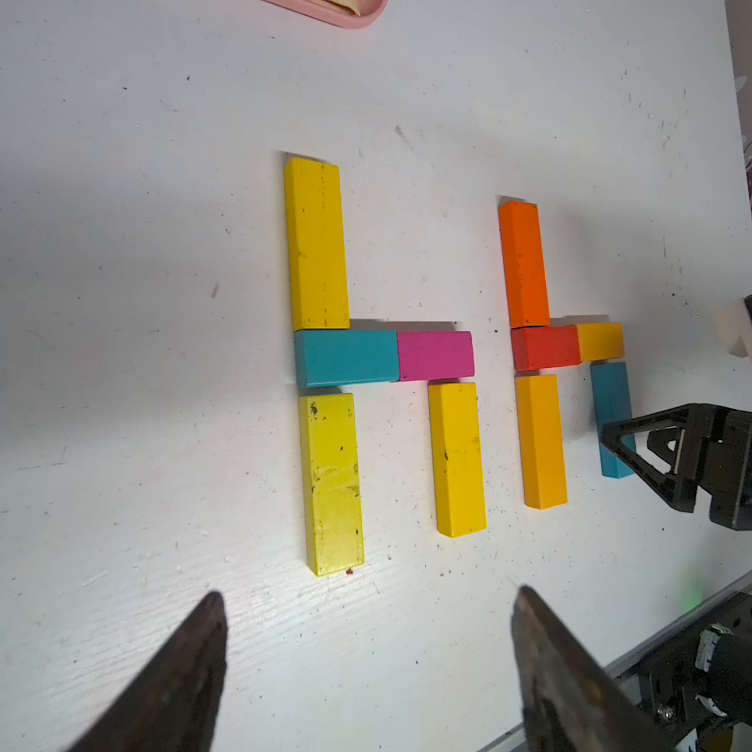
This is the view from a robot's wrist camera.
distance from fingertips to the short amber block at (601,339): 13.0 in.
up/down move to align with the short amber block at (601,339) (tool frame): Down 2.0 in.
